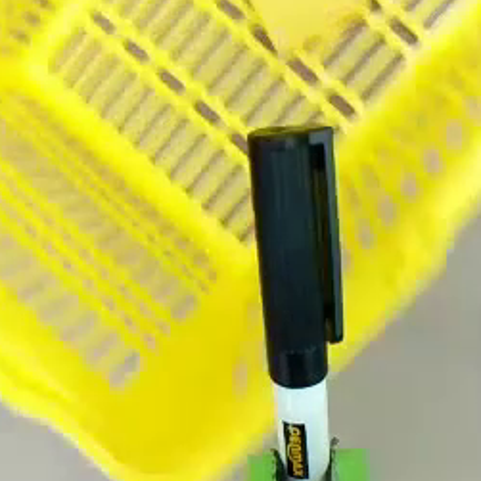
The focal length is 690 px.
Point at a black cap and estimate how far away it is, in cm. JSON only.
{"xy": [290, 156], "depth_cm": 11.4}
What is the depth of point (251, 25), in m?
0.372
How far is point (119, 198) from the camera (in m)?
0.372
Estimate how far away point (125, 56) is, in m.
0.388
